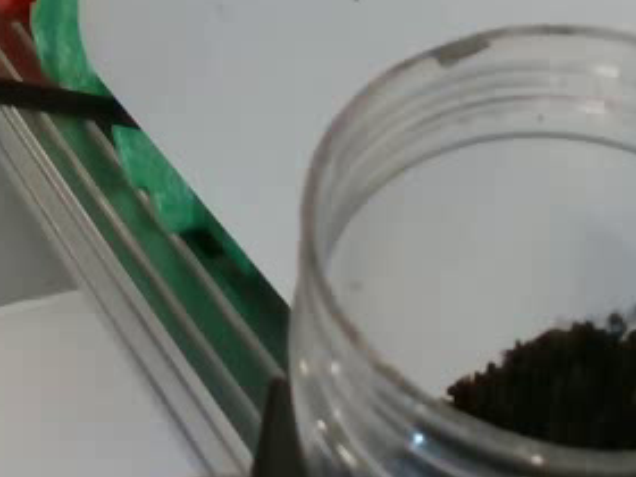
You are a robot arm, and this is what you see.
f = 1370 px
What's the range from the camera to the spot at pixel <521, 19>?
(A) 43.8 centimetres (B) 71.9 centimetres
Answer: (A)
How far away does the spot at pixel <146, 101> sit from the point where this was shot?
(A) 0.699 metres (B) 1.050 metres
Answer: (A)
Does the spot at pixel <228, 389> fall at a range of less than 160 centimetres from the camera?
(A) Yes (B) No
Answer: (A)
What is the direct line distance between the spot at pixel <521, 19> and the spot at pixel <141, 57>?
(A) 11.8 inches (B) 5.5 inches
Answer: (A)
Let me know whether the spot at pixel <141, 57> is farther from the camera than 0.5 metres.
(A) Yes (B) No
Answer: (A)
